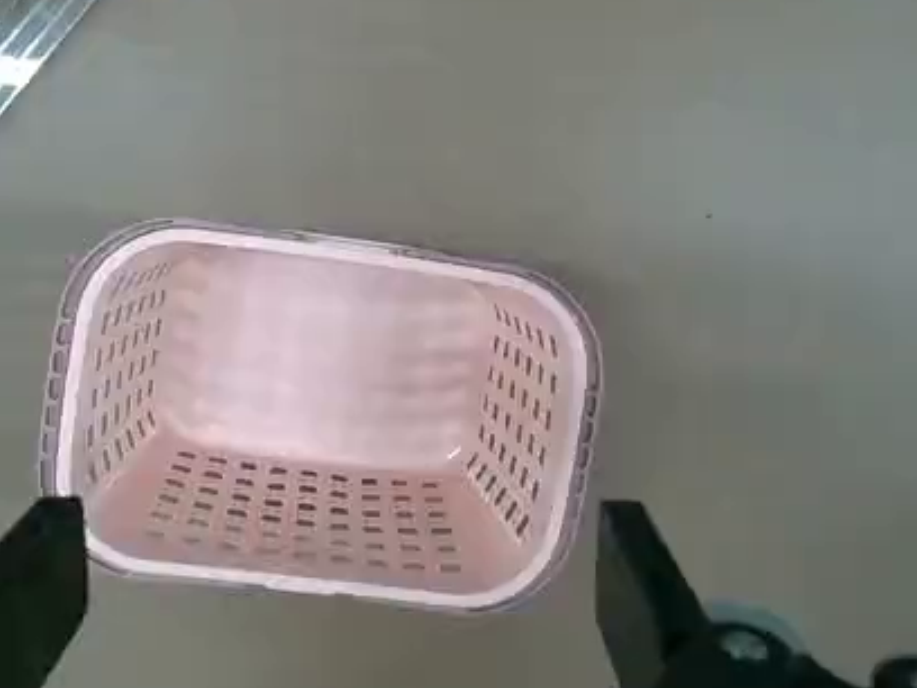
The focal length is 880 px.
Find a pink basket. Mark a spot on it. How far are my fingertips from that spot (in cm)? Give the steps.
Where the fingertips would meet: pixel (346, 513), depth ≈ 15.6 cm
Pink basket: pixel (286, 410), depth ≈ 64.8 cm
Ahead = object depth - fingertip depth = 64.8 - 15.6 = 49.2 cm
Right of the fingertips ≈ -7.0 cm
Down from the fingertips ≈ 8.3 cm
Straight-line distance = √(ahead² + right² + down²) = √(49.2² + (-7.0)² + 8.3²) = 50.4 cm
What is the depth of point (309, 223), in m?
0.646
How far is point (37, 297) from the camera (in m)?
0.634
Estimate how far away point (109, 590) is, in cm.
65.2
